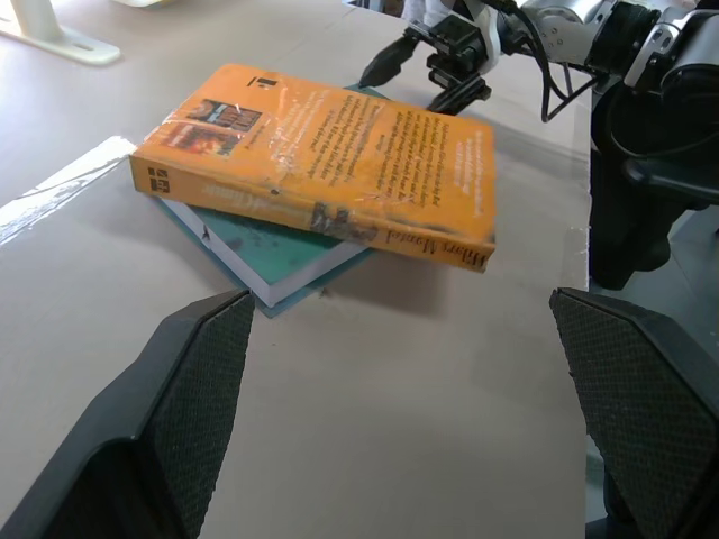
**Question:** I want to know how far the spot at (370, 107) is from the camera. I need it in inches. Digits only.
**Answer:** 13.8

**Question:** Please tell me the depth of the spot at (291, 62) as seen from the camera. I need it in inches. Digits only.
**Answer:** 20.1

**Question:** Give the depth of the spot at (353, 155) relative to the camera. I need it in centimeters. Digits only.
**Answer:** 30.5

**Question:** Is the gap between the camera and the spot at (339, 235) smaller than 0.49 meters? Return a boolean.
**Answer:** true

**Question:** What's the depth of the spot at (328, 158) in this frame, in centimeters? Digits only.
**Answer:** 29.7

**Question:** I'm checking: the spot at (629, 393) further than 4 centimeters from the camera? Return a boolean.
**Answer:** true

